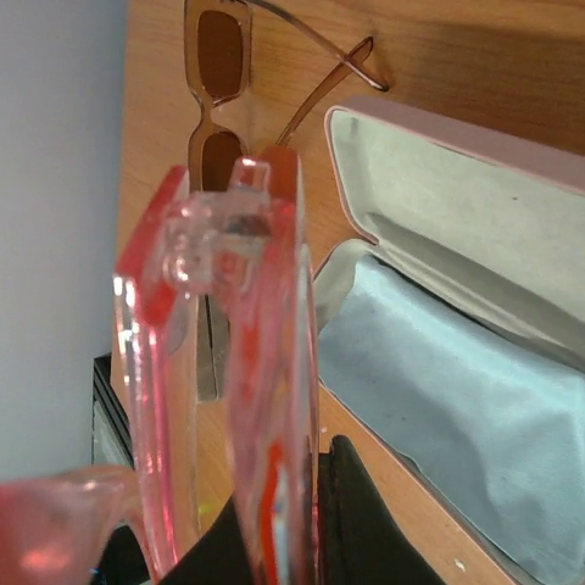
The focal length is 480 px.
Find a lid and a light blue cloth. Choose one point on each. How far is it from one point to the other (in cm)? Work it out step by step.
Lid: pixel (563, 246), depth ≈ 15.3 cm
Light blue cloth: pixel (512, 433), depth ≈ 17.2 cm
Gap across the image ≈ 6.6 cm
Depth gap = 17.2 − 15.3 = 1.9 cm
Total distance = √(gap across the image² + depth gap²) = √(6.6² + 1.9²) = 6.9 cm
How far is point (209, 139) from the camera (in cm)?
31.0
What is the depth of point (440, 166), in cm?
17.9
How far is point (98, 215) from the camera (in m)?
0.63
